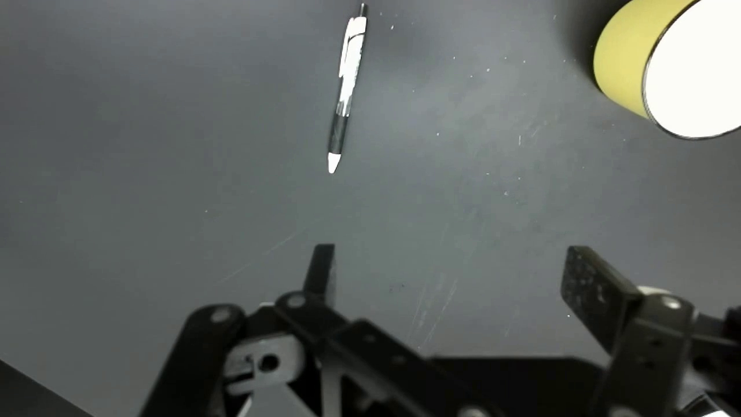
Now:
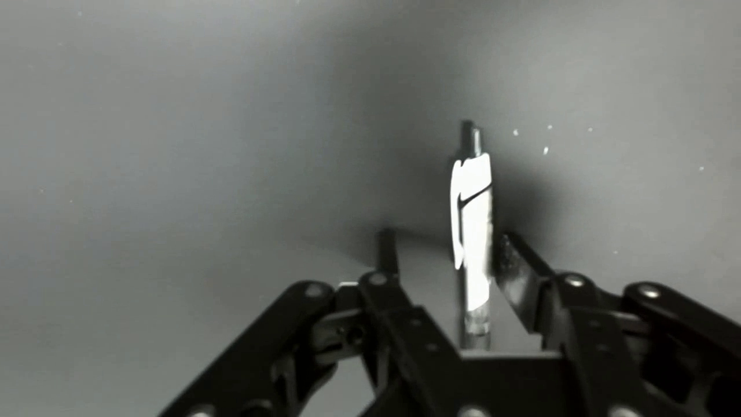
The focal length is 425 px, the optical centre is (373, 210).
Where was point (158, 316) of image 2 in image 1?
[170, 61]
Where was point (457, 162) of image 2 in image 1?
[352, 19]
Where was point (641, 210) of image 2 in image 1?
[427, 71]
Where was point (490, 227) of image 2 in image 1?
[359, 57]
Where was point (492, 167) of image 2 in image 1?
[367, 26]
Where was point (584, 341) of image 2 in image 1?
on the gripper
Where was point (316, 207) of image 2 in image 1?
[278, 21]
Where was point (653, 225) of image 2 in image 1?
[431, 80]
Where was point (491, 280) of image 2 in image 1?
[354, 89]
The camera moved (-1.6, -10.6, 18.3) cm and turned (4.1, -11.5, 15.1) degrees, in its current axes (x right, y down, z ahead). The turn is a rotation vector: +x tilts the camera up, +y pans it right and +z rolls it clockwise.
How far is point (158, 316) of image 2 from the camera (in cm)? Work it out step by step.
Same point in image 1: (170, 61)
Lens distortion: small
With the camera's turn undone = (170, 61) rotated by (-4.1, 11.5, -15.1) degrees = (244, 146)
Shift in y = 146 - 316 = -170 px
Pixels from centre = 146 - 210 = -64 px
Depth = (focal length * move down - pixels from centre * move ahead) / shift = (425 * (-10.6) - (-64) * 18.3) / (-170) = (-4505 - (-1171.2)) / (-170) = -3333.8 / (-170) = 19.6 cm
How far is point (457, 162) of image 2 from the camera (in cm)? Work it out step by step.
Same point in image 1: (352, 19)
Lens distortion: small
With the camera's turn undone = (352, 19) rotated by (-4.1, 11.5, -15.1) degrees = (392, 55)
Shift in y = 55 - 162 = -107 px
Pixels from centre = 55 - 210 = -155 px
Depth = (focal length * move down - pixels from centre * move ahead) / shift = (425 * (-10.6) - (-155) * 18.3) / (-107) = (-4505 - (-2836.5)) / (-107) = -1668.5 / (-107) = 15.6 cm
